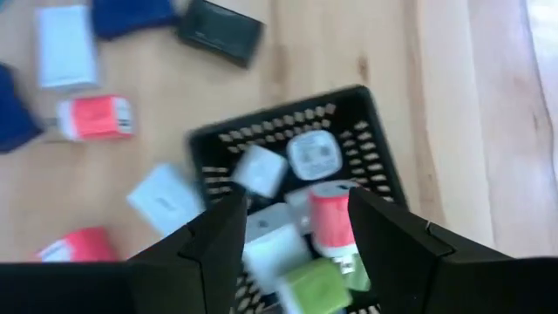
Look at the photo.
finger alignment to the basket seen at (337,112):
0.028 meters right, 0.017 meters up
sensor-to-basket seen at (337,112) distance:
0.187 meters
